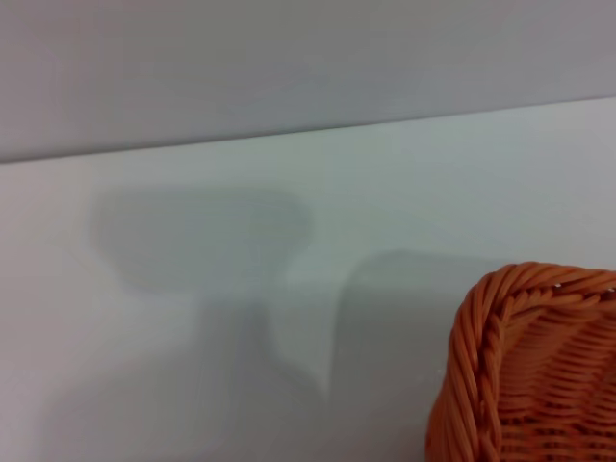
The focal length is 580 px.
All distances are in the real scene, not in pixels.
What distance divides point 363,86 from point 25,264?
202mm

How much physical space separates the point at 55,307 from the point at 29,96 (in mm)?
106

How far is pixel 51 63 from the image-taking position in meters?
0.263

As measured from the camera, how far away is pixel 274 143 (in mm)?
347

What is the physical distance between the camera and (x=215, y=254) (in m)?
0.321

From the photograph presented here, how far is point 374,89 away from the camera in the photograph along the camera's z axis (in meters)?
0.314

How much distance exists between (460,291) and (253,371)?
118mm

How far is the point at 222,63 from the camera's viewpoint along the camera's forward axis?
278 millimetres

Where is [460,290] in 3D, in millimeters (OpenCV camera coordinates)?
(86, 31, 318)

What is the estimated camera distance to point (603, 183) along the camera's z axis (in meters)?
0.348

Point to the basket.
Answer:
(525, 376)

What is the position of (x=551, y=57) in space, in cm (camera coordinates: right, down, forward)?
(13.1, -9.2, 30.9)

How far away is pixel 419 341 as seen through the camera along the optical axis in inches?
12.06

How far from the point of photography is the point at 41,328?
301 millimetres

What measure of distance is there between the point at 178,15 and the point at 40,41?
2.34 inches
